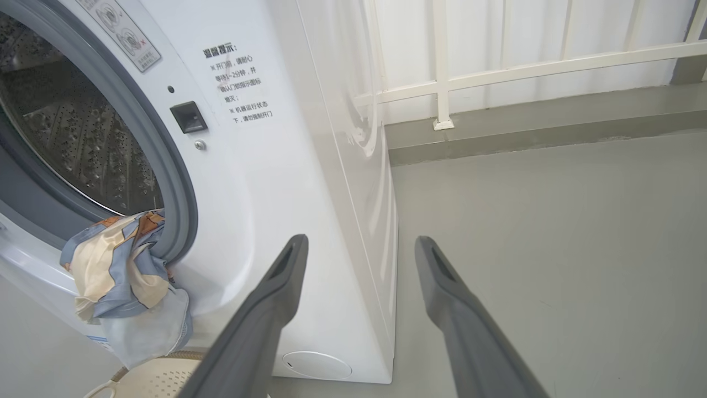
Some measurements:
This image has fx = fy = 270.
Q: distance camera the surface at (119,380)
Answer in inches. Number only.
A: 15.9
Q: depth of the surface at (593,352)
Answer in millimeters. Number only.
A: 400
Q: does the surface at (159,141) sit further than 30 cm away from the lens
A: no
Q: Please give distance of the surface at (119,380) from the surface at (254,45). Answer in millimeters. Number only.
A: 544
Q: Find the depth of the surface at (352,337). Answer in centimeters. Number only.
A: 33.1
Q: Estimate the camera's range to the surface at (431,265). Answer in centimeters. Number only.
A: 8.6
